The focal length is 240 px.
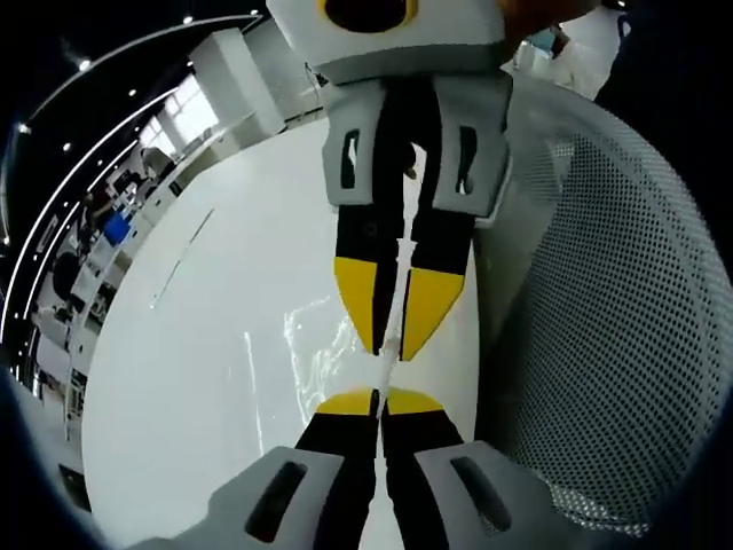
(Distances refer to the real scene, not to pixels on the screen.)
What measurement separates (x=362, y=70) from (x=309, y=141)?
0.521 meters

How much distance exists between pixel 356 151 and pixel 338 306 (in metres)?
0.165

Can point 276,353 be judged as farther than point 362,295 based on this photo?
Yes

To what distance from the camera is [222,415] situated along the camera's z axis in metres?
0.185

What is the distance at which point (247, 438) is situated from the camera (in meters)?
0.169

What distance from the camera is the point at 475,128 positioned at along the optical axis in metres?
0.071

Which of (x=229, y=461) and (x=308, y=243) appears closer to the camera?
(x=229, y=461)

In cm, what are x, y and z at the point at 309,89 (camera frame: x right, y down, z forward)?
(-113.4, -332.9, 328.2)

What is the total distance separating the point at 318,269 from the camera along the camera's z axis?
0.265m

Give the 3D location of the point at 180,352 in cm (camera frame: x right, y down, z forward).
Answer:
(-26.3, 10.3, 24.1)

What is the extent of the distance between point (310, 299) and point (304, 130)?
0.574 m

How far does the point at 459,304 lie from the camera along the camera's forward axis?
0.207m

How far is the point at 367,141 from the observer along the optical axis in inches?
3.54

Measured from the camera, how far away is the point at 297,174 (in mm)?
412

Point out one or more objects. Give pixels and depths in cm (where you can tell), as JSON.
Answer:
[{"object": "clear resealable bag", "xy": [315, 344]}, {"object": "white counter", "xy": [183, 344], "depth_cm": 24.7}]

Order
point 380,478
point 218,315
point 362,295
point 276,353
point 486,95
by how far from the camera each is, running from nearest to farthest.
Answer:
point 486,95 → point 362,295 → point 380,478 → point 276,353 → point 218,315

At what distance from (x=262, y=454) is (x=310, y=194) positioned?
0.351 m

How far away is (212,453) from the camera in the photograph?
160 millimetres
